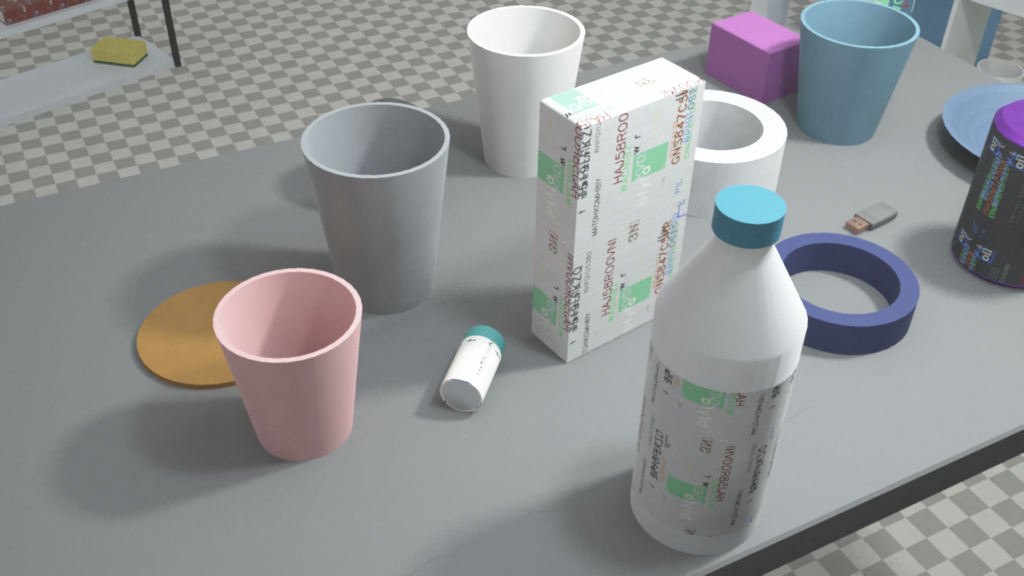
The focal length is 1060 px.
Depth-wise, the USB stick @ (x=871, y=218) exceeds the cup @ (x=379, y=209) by six inches.
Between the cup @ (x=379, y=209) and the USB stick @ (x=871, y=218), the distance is fifteen inches.
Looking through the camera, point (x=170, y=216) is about thirty-one inches away.
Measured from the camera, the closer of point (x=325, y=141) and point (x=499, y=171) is point (x=325, y=141).
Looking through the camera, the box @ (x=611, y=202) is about twenty-four inches away.
